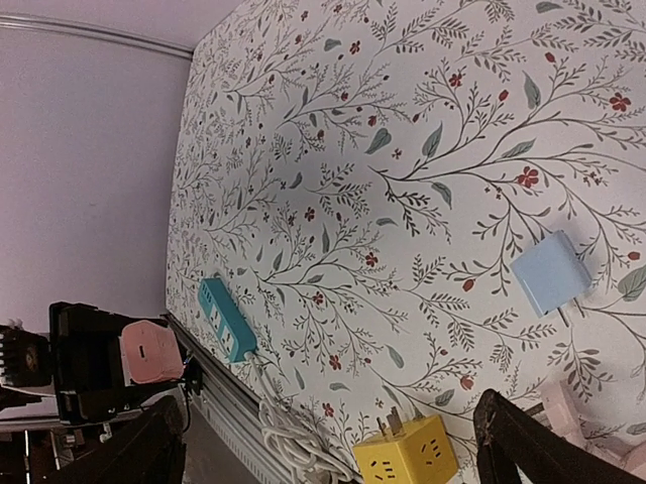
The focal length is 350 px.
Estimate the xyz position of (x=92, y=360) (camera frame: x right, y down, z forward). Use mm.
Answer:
(-190, 98, 226)

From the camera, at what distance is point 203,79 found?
700 mm

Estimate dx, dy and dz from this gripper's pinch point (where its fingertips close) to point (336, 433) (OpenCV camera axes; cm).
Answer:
(1.3, 16.8, 25.9)

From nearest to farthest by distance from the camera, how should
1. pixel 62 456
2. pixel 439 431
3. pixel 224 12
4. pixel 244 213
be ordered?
1. pixel 439 431
2. pixel 244 213
3. pixel 224 12
4. pixel 62 456

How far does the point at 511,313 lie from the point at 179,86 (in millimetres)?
929

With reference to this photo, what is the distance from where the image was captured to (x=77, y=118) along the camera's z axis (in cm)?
65.5

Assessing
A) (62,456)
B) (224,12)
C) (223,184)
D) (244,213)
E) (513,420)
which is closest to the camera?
(513,420)

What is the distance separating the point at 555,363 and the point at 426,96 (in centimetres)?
24.2

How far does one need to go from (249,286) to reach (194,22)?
0.638 meters

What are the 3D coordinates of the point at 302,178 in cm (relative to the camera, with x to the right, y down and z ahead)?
(-2.7, -7.3, 41.0)

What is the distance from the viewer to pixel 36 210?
0.618 metres

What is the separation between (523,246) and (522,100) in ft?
0.361

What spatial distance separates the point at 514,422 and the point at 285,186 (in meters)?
0.396

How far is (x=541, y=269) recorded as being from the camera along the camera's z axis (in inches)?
7.30

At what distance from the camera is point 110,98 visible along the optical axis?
0.702m

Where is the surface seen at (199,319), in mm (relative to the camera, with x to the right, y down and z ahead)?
(-250, 158, 646)

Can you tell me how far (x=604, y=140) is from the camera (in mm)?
172

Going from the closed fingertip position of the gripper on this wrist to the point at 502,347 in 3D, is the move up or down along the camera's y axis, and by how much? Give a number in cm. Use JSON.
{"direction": "down", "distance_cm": 2.8}

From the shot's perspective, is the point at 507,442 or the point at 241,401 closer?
the point at 507,442

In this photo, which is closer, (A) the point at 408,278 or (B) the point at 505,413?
(B) the point at 505,413

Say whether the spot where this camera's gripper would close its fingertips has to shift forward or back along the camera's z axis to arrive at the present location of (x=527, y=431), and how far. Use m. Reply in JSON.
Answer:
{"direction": "back", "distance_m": 0.029}

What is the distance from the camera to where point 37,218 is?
621 millimetres

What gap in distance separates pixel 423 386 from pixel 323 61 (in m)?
0.377

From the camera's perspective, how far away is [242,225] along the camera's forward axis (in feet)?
1.689

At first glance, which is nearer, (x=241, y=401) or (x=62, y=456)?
(x=241, y=401)

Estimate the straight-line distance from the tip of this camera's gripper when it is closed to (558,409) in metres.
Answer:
0.166

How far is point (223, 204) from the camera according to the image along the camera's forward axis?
0.568 metres
